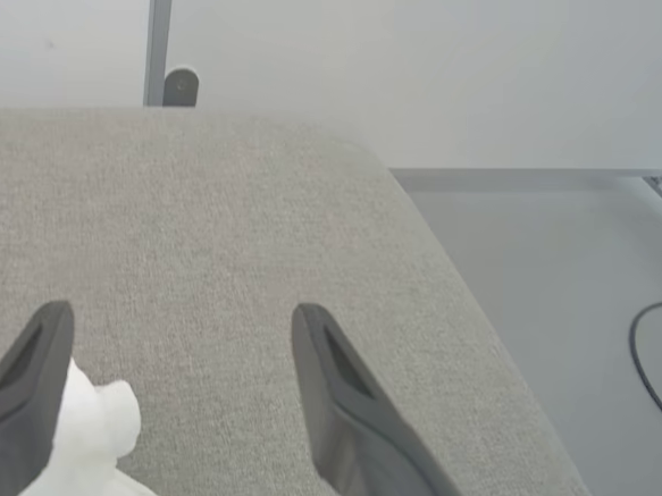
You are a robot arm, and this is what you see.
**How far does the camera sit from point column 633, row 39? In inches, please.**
34.7 inches.

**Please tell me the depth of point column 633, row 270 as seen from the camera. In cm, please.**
107.1 centimetres.

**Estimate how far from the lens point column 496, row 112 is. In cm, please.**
89.7 centimetres.

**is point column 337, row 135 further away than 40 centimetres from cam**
Yes.

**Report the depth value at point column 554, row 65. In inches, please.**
34.1 inches.

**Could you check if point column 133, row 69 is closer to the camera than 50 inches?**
Yes.

